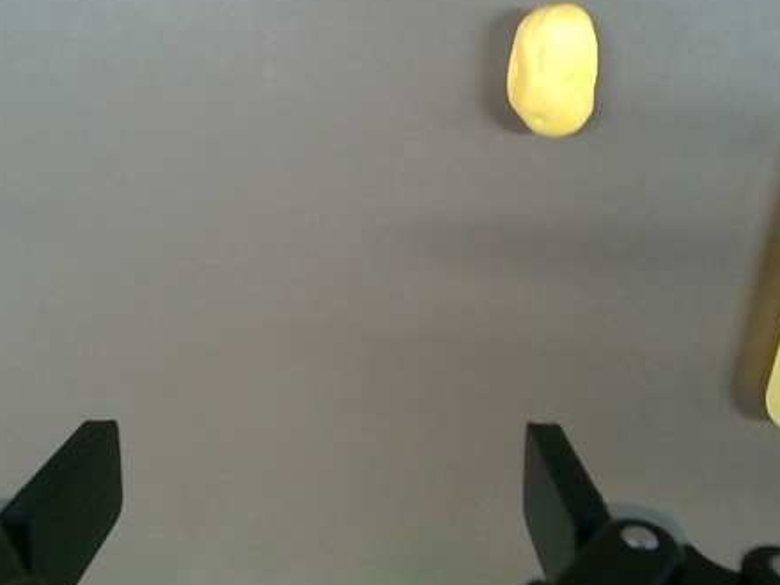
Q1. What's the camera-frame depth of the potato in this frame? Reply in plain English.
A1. Roughly 43.7 centimeters from the viewpoint.

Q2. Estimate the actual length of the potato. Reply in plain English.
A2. It's 8.8 centimeters long.

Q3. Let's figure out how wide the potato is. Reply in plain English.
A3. Roughly 5.8 centimeters.

